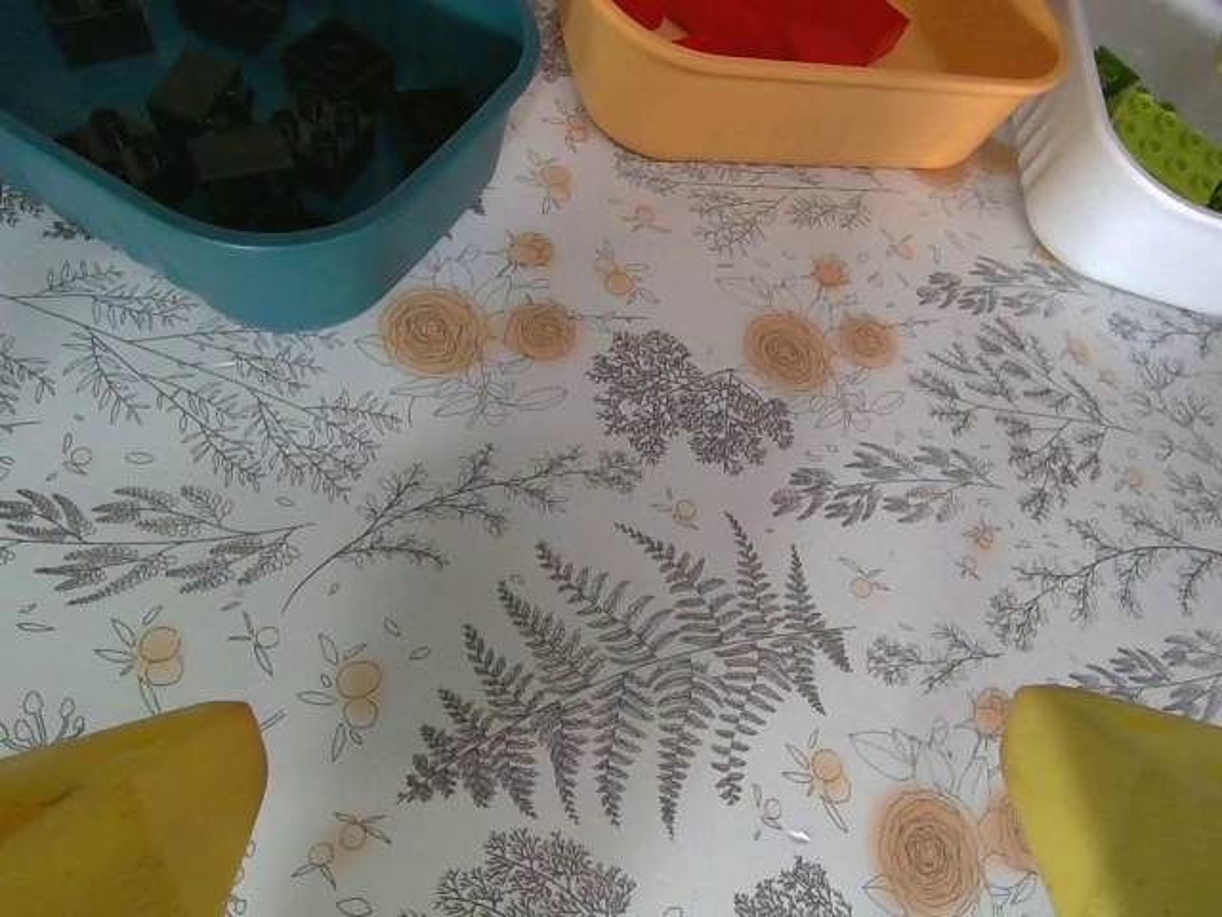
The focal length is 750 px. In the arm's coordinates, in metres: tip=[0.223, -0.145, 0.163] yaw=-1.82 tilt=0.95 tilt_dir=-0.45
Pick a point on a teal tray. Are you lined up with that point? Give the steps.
Teal tray: pixel (291, 281)
Spot straight below the gripper: (499, 795)
Offset right in the image ≈ -0.077 m
Offset up in the image ≈ 0.140 m
Image right, in the arm's axes = (cos(yaw), sin(yaw)) = (cos(-1.82), sin(-1.82)) = (-0.247, -0.969)
Image up, in the arm's axes = (-sin(yaw), cos(yaw)) = (0.969, -0.247)
Move = offset right · image right + offset up · image up = -0.077 · (-0.247, -0.969) + 0.140 · (0.969, -0.247) = (0.155, 0.040) m
Target = tip + move = (0.223, -0.145) + (0.155, 0.040) = (0.378, -0.105) m
Distance to move = √(0.155² + 0.040²) = 0.160 m
Lined up (within 0.02 m)? 0.160 ≥ 0.02, so no
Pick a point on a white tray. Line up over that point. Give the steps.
White tray: pixel (1100, 214)
Spot straight below the gripper: (499, 795)
Offset right in the image ≈ 0.263 m
Offset up in the image ≈ 0.248 m
Image right, in the arm's axes = (cos(yaw), sin(yaw)) = (cos(-1.82), sin(-1.82)) = (-0.247, -0.969)
Image up, in the arm's axes = (-sin(yaw), cos(yaw)) = (0.969, -0.247)
Move = offset right · image right + offset up · image up = 0.263 · (-0.247, -0.969) + 0.248 · (0.969, -0.247) = (0.175, -0.316) m
Target = tip + move = (0.223, -0.145) + (0.175, -0.316) = (0.398, -0.461) m
Distance to move = √(0.175² + (-0.316)²) = 0.361 m
Lined up before the move (within 0.02 m)? 0.361 ≥ 0.02, so no
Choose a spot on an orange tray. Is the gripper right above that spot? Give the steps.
Orange tray: pixel (969, 58)
Spot straight below the gripper: (499, 795)
Offset right in the image ≈ 0.230 m
Offset up in the image ≈ 0.367 m
Image right, in the arm's axes = (cos(yaw), sin(yaw)) = (cos(-1.82), sin(-1.82)) = (-0.247, -0.969)
Image up, in the arm's axes = (-sin(yaw), cos(yaw)) = (0.969, -0.247)
Move = offset right · image right + offset up · image up = 0.230 · (-0.247, -0.969) + 0.367 · (0.969, -0.247) = (0.299, -0.314) m
Target = tip + move = (0.223, -0.145) + (0.299, -0.314) = (0.522, -0.459) m
Distance to move = √(0.299² + (-0.314)²) = 0.434 m
Lined up (within 0.02 m)? 0.434 ≥ 0.02, so no
